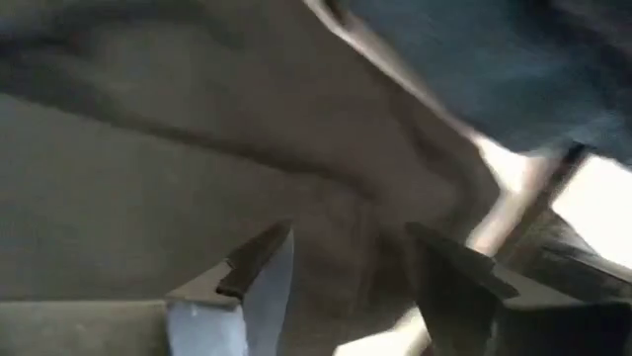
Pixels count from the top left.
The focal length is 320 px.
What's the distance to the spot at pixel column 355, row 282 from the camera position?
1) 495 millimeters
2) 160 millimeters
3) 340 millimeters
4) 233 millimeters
2
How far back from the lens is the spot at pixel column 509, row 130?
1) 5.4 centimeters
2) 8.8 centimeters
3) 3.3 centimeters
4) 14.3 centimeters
4
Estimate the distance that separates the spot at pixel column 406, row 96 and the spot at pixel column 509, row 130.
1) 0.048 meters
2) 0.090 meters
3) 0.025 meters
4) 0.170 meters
1
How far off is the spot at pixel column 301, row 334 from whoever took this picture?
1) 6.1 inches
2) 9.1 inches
1
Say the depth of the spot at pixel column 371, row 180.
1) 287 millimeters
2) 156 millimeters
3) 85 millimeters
2
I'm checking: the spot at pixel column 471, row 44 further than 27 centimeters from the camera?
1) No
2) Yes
1
